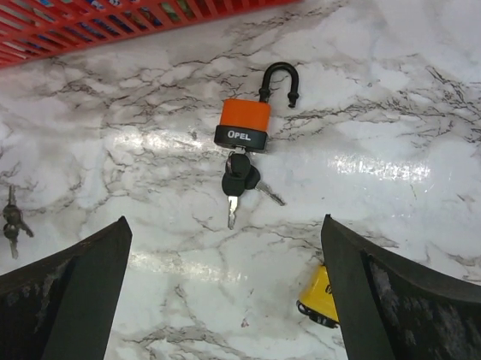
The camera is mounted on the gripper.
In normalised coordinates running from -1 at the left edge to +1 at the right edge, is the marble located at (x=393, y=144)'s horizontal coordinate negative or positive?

Positive

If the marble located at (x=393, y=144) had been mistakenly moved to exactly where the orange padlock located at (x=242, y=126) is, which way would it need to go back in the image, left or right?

Right

